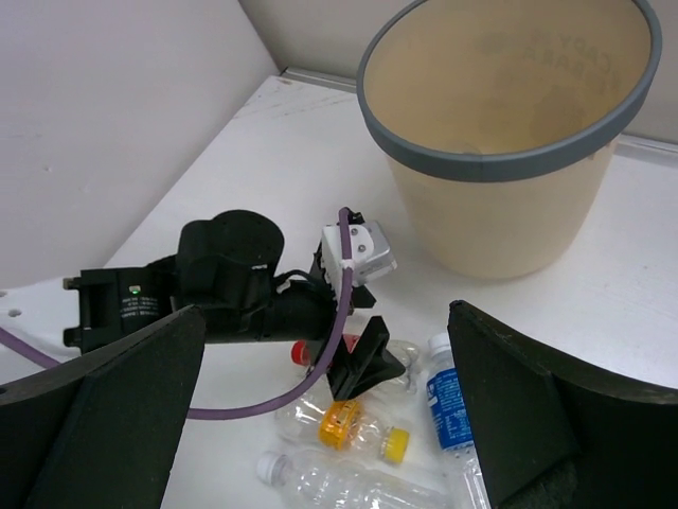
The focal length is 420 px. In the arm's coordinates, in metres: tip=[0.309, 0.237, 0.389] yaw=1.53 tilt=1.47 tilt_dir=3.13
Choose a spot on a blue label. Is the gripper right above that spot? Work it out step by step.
Blue label: at (446, 402)
Spot straight below the gripper: (439, 459)
Gap right in the picture ≈ 0.018 m
Gap up in the picture ≈ 0.043 m
Picture right, in the arm's axes = (cos(yaw), sin(yaw)) = (cos(1.53), sin(1.53)) = (0.041, 0.999)
Picture up, in the arm's axes = (-sin(yaw), cos(yaw)) = (-0.999, 0.041)
Move = gap right × picture right + gap up × picture up = 0.018 × (0.041, 0.999) + 0.043 × (-0.999, 0.041) = (-0.042, 0.020) m
Target = tip + move = (0.309, 0.237) + (-0.042, 0.020) = (0.267, 0.257) m
Length of the move = √((-0.042)² + 0.020²) = 0.047 m
Lined up (within 0.02 m)? 0.047 ≥ 0.02, so no
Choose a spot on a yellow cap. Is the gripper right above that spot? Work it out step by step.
Yellow cap: at (398, 437)
Spot straight below the gripper: (439, 459)
Gap right in the picture ≈ -0.037 m
Gap up in the picture ≈ 0.020 m
Picture right, in the arm's axes = (cos(yaw), sin(yaw)) = (cos(1.53), sin(1.53)) = (0.041, 0.999)
Picture up, in the arm's axes = (-sin(yaw), cos(yaw)) = (-0.999, 0.041)
Move = gap right × picture right + gap up × picture up = -0.037 × (0.041, 0.999) + 0.020 × (-0.999, 0.041) = (-0.021, -0.036) m
Target = tip + move = (0.309, 0.237) + (-0.021, -0.036) = (0.288, 0.201) m
Length of the move = √((-0.021)² + (-0.036)²) = 0.042 m
Lined up (within 0.02 m)? 0.042 ≥ 0.02, so no
